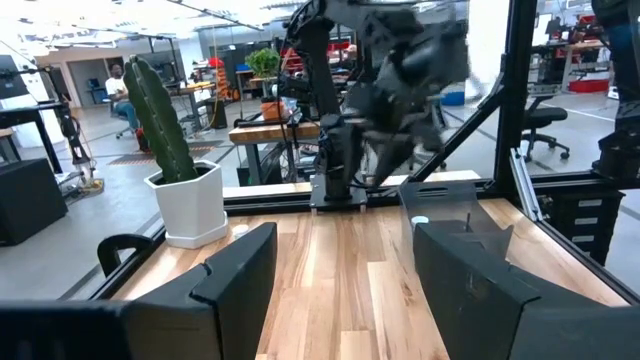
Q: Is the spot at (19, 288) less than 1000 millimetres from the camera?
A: Nope
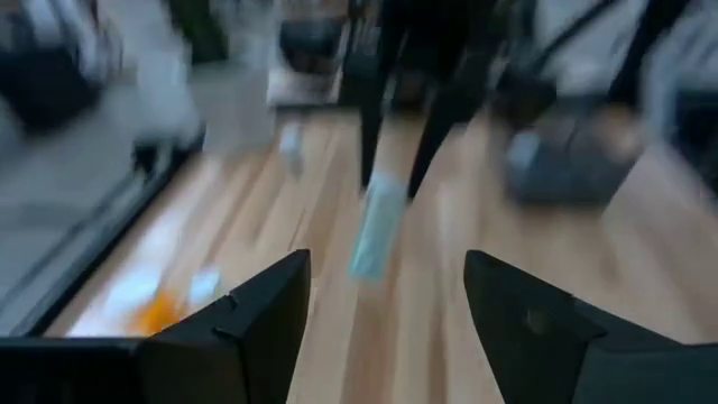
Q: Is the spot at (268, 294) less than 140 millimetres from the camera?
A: Yep
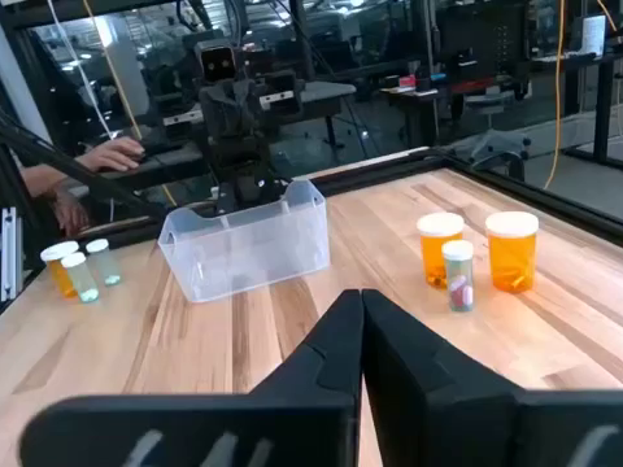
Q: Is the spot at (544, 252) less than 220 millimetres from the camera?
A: Nope
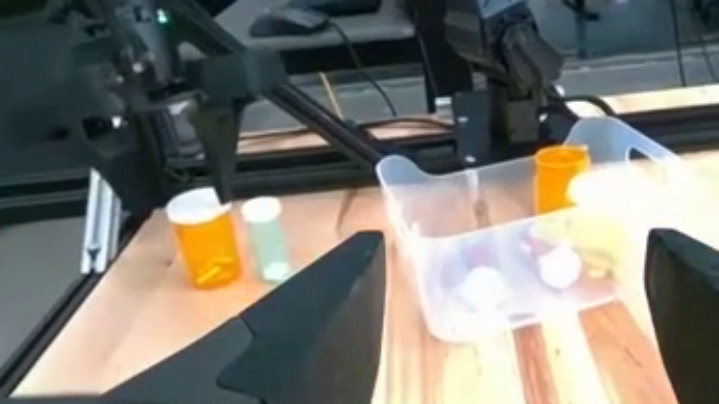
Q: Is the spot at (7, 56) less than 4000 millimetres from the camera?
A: Yep
